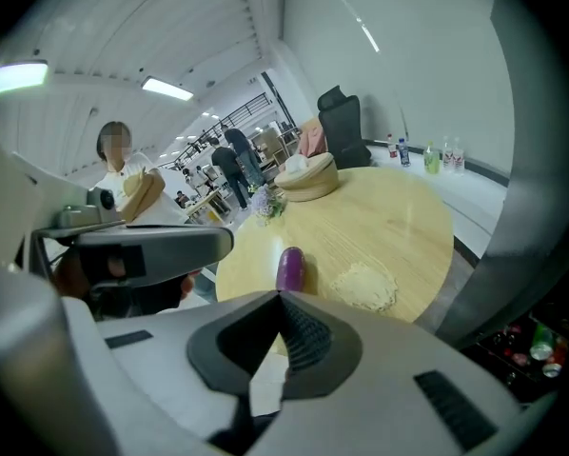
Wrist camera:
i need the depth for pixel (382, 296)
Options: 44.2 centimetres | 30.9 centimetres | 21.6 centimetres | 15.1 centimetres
15.1 centimetres
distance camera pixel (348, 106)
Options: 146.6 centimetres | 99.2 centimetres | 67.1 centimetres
99.2 centimetres
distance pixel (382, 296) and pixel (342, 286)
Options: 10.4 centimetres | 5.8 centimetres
5.8 centimetres
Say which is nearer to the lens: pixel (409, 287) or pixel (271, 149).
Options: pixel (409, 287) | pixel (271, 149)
pixel (409, 287)
